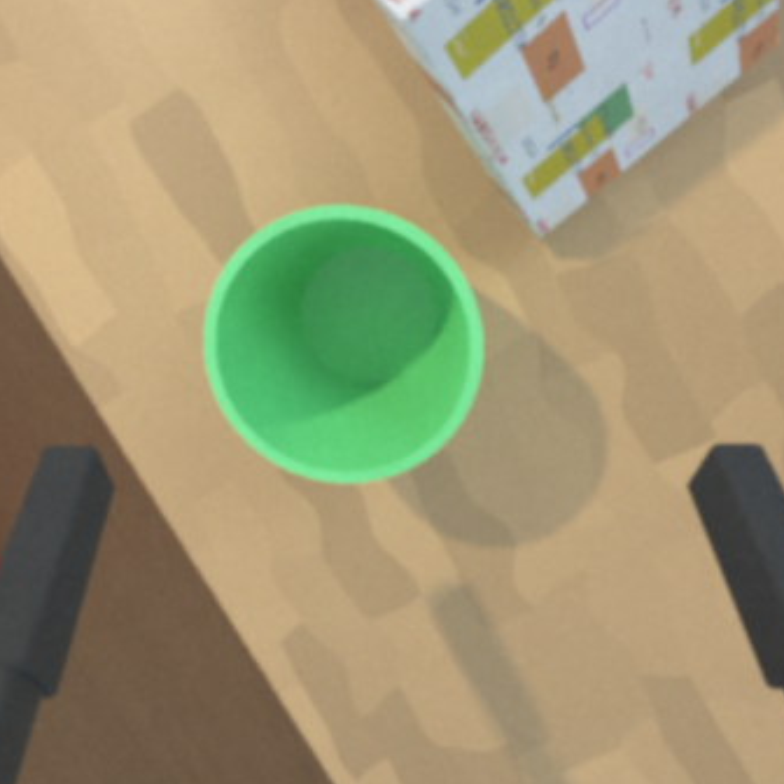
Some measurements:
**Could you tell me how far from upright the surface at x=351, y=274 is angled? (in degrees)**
90 degrees

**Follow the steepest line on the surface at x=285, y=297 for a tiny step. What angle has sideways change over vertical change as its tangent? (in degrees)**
15 degrees

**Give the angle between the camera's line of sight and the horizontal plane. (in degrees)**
75 degrees

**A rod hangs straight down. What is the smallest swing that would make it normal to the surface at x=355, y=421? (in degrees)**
80 degrees

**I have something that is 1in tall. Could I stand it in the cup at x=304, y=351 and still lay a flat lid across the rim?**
yes

